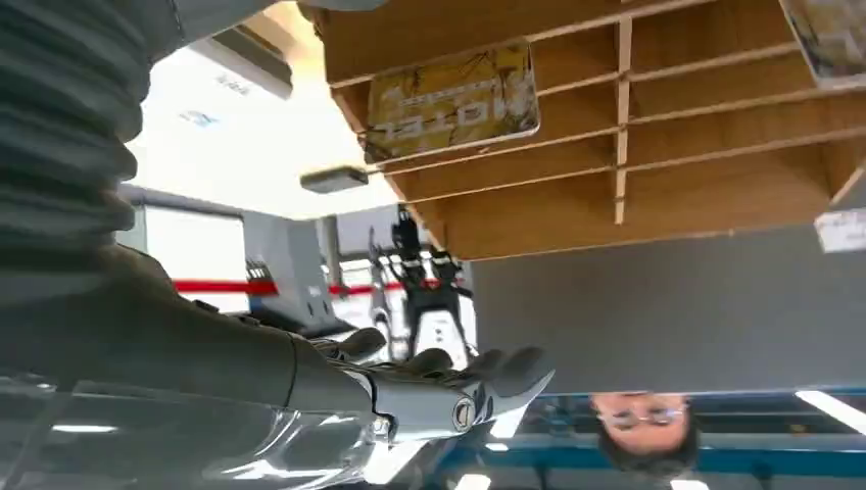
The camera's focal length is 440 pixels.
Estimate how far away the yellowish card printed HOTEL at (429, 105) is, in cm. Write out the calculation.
Actual span ≈ 5.3 cm
Endpoints: (367, 118), (534, 85)
Span in the image = √((534 − 367)² + (118 − 85)²) = 170 px
Distance = focal length × actual span ÷ span in the image = 440 × 5.3 ÷ 170 = 13.7 cm
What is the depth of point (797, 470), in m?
3.605
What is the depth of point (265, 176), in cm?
51.6
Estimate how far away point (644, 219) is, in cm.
23.6
